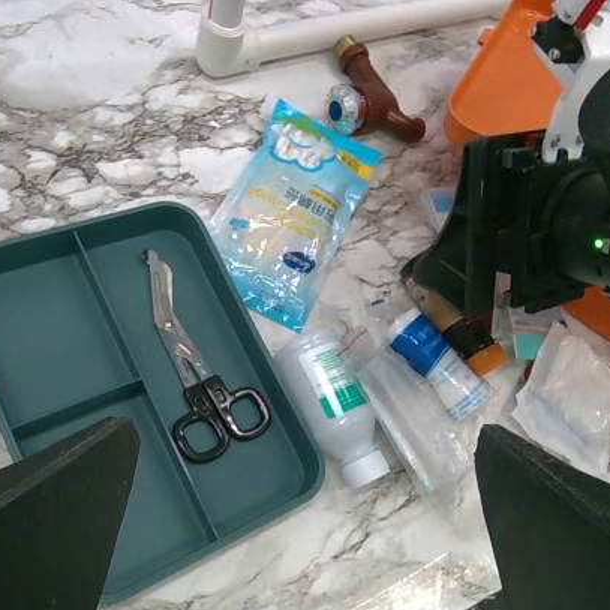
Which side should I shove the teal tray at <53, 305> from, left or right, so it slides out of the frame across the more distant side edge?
left
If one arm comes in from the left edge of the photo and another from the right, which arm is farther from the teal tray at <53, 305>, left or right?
right
